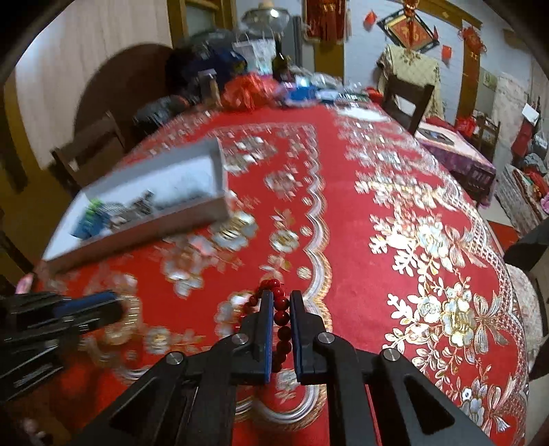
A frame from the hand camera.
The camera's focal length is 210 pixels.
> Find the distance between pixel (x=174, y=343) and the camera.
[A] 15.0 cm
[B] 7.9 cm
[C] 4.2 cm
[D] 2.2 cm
A
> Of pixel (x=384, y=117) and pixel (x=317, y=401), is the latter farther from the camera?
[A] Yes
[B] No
B
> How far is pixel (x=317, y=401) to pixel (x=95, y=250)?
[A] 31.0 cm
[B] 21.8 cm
A
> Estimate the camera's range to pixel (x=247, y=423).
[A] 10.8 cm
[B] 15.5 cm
A
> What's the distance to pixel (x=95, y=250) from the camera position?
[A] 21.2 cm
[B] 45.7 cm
A
